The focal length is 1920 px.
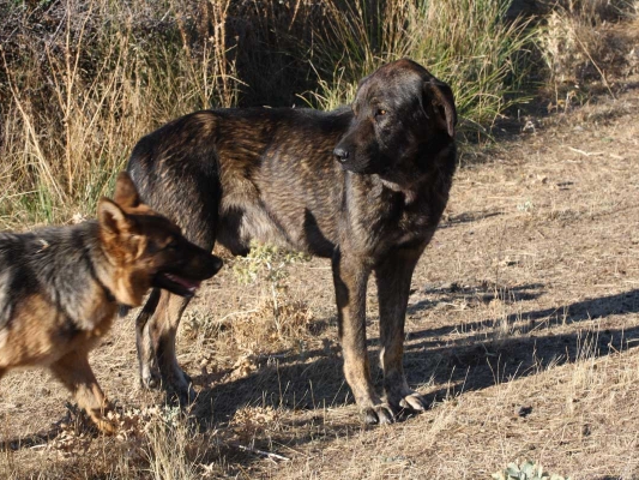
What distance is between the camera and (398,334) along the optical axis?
11.2m

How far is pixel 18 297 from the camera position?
935cm

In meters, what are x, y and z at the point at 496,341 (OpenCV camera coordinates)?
(1.14, 0.65, 12.28)

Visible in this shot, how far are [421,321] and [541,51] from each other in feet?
33.6

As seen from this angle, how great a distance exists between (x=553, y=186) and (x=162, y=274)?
29.5 ft

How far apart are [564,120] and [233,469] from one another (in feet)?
40.4

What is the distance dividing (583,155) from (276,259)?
7.19 m

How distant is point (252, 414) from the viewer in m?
10.5

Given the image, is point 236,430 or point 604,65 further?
point 604,65

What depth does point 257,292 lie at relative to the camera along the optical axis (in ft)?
46.7

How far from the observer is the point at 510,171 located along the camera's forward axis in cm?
1892

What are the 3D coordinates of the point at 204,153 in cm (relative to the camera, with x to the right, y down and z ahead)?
(-67, -51, 1118)

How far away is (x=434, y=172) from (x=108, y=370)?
2.96m

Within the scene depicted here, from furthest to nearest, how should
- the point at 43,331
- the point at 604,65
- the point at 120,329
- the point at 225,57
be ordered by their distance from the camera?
the point at 604,65 → the point at 225,57 → the point at 120,329 → the point at 43,331

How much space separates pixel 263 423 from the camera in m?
10.5

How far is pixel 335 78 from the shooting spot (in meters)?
20.2

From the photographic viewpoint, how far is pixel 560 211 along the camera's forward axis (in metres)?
16.8

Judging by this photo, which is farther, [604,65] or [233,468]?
[604,65]

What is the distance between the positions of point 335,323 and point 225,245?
1.89 meters

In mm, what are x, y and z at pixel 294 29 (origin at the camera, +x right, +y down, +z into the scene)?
(-274, -2292, 20864)

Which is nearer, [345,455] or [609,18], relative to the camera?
[345,455]

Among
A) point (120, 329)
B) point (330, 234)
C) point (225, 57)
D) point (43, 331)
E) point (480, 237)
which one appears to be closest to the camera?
point (43, 331)

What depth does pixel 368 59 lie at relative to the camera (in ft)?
65.7
